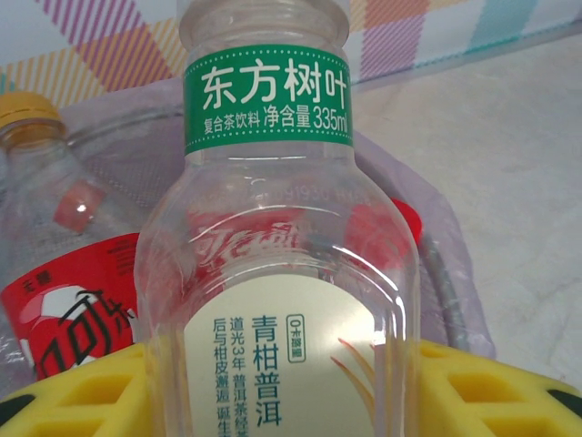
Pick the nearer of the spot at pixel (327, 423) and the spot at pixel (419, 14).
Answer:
spot at pixel (327, 423)
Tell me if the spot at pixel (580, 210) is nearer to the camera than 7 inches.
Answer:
no
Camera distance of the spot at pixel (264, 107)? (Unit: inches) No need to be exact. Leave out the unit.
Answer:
3
